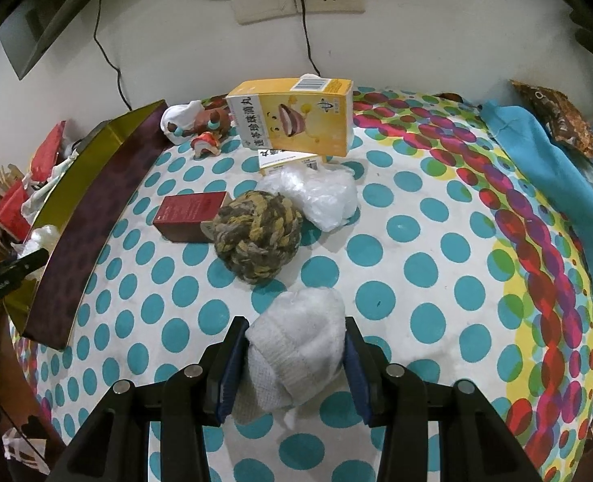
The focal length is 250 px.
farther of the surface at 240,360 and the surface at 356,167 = the surface at 356,167
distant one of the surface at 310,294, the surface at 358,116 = the surface at 358,116
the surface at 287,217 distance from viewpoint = 5.4 inches
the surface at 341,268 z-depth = 6.1 inches
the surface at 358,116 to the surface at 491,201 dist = 6.4 inches
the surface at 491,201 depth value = 6.4 inches
